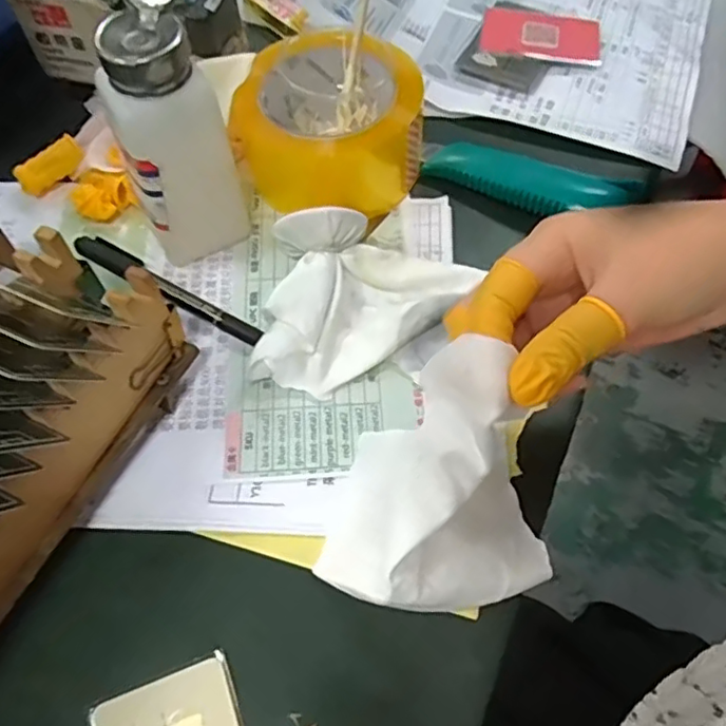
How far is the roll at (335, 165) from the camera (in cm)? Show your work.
Edges: (227, 123), (422, 123)
Real size parallel to the image plane ≈ 11.9 cm
Apparent size = 422 - 227 = 195 px
Focal length ≈ 640 px
Distance = focal length · real size / apparent size = 640 · 11.9 / 195 = 39.1 cm
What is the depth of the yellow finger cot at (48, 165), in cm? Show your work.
Edges: (21, 187), (81, 147)
Real size parallel to the image plane ≈ 4.5 cm
Apparent size = √((81 - 21)² + (187 - 147)²) = 72 px
Distance = focal length · real size / apparent size = 640 · 4.5 / 72 = 40.0 cm
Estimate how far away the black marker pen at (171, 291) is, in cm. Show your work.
Edges: (74, 239), (261, 337)
Real size parallel to the image plane ≈ 11.9 cm
Apparent size = √((261 - 74)² + (337 - 239)²) = 211 px
Distance = focal length · real size / apparent size = 640 · 11.9 / 211 = 36.1 cm
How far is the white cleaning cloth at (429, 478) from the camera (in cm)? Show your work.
Edges: (457, 338), (457, 612)
Real size parallel to the image plane ≈ 11.0 cm
Apparent size = 612 - 338 = 274 px
Distance = focal length · real size / apparent size = 640 · 11.0 / 274 = 25.7 cm
